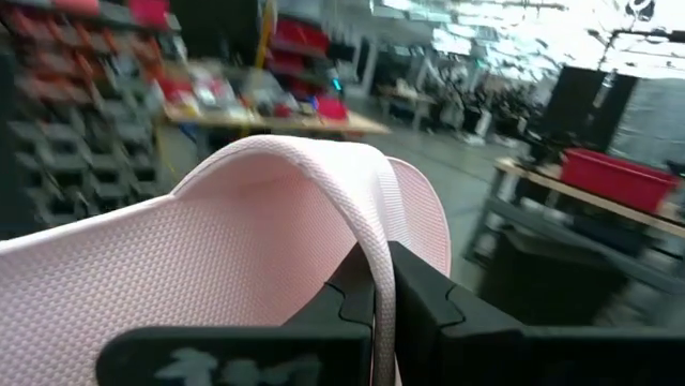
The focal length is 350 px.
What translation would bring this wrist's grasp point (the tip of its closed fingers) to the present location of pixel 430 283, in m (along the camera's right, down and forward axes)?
(0.008, 0.000, -0.035)

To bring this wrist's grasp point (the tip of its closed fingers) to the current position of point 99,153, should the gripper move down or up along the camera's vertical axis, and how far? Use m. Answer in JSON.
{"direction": "up", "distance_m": 0.231}

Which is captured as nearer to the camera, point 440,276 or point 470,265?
point 440,276

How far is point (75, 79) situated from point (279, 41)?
124.74 inches

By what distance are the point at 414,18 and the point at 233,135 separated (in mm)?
4517

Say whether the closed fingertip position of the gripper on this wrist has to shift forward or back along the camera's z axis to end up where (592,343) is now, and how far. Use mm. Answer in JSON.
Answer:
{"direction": "back", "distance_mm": 75}

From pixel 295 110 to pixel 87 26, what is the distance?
1.321m

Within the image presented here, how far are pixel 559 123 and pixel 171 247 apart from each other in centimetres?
354.0

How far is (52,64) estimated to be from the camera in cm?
157.0

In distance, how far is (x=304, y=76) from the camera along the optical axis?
4.560 m

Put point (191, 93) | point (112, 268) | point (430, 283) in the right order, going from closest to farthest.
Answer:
point (430, 283), point (112, 268), point (191, 93)

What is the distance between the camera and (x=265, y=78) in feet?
9.613

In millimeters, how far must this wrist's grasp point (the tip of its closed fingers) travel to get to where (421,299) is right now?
42

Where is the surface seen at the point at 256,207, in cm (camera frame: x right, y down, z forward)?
(-3.6, 0.5, 14.0)

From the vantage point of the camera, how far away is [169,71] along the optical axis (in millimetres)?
2245

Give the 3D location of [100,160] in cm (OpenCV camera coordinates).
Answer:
(-127.9, -18.1, 179.5)

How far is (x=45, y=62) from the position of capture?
1.554 metres

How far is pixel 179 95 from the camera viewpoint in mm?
2218

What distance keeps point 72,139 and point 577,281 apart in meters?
2.711

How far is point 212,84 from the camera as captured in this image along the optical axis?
238.8 cm

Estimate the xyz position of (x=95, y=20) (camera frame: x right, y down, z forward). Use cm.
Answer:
(-116.1, -81.2, 159.9)

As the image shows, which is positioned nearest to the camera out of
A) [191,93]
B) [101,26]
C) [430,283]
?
[430,283]

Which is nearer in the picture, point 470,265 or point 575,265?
point 575,265

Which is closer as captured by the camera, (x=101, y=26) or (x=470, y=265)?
(x=101, y=26)

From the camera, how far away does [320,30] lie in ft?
15.244

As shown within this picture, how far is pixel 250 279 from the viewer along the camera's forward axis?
13.9cm

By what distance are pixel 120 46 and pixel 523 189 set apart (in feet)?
8.405
